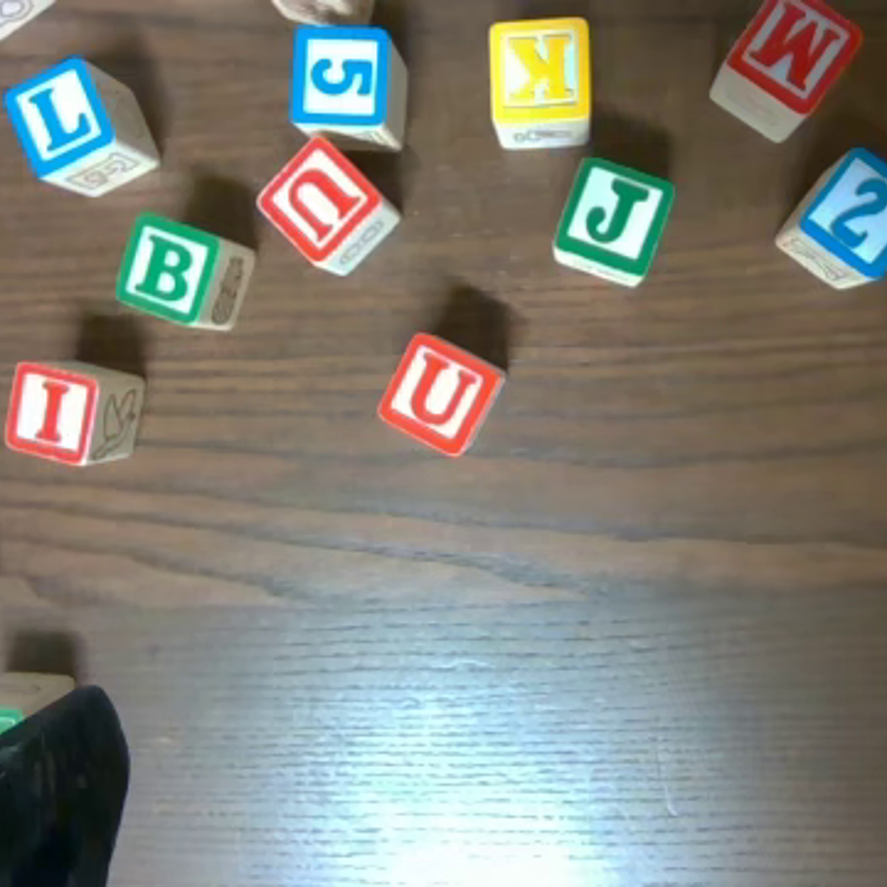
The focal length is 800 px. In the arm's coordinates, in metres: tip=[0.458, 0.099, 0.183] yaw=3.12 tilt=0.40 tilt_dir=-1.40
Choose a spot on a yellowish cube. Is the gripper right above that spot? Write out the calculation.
Yellowish cube: pixel (540, 50)
Where the gripper would land: (548, 520)
Gap right in the image ≈ -0.002 m
Gap up in the image ≈ 0.147 m
Image right, in the arm's axes = (cos(yaw), sin(yaw)) = (cos(3.12), sin(3.12)) = (-1.000, 0.022)
Image up, in the arm's axes = (-sin(yaw), cos(yaw)) = (-0.022, -1.000)
Move = gap right × image right + gap up × image up = -0.002 × (-1.000, 0.022) + 0.147 × (-0.022, -1.000) = (-0.001, -0.147) m
Target = tip + move = (0.458, 0.099) + (-0.001, -0.147) = (0.457, -0.048) m
Distance to move = √((-0.001)² + (-0.147)²) = 0.147 m
Lined up (within 0.02 m)? 0.147 ≥ 0.02, so no
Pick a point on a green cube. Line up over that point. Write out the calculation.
Green cube: pixel (617, 210)
Where the gripper would land: (548, 520)
Gap right in the image ≈ 0.021 m
Gap up in the image ≈ 0.098 m
Image right, in the arm's axes = (cos(yaw), sin(yaw)) = (cos(3.12), sin(3.12)) = (-1.000, 0.022)
Image up, in the arm's axes = (-sin(yaw), cos(yaw)) = (-0.022, -1.000)
Move = gap right × image right + gap up × image up = 0.021 × (-1.000, 0.022) + 0.098 × (-0.022, -1.000) = (-0.023, -0.098) m
Target = tip + move = (0.458, 0.099) + (-0.023, -0.098) = (0.435, 0.001) m
Distance to move = √((-0.023)² + (-0.098)²) = 0.101 m
Lined up already (within 0.02 m)? 0.101 ≥ 0.02, so no
